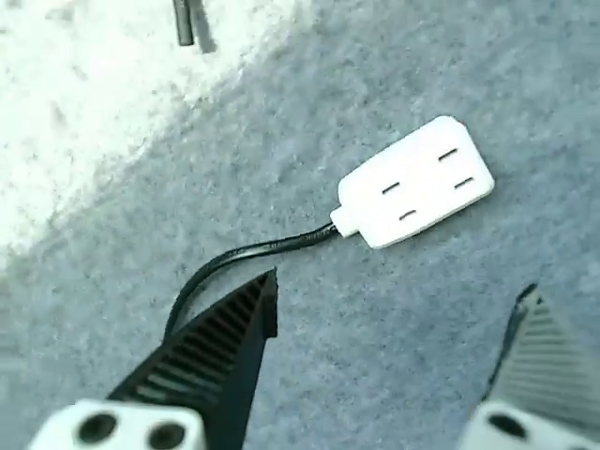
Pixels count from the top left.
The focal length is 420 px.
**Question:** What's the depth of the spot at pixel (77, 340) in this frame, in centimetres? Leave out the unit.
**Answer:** 20.0

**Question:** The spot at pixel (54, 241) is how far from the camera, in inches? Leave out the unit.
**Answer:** 7.2

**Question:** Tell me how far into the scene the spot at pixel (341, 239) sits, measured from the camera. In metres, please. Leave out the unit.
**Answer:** 0.176

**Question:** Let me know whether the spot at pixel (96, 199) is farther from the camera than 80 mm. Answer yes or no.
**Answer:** Yes

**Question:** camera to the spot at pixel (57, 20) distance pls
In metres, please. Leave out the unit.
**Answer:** 0.152

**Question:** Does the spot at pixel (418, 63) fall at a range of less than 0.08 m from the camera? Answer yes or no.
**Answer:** No

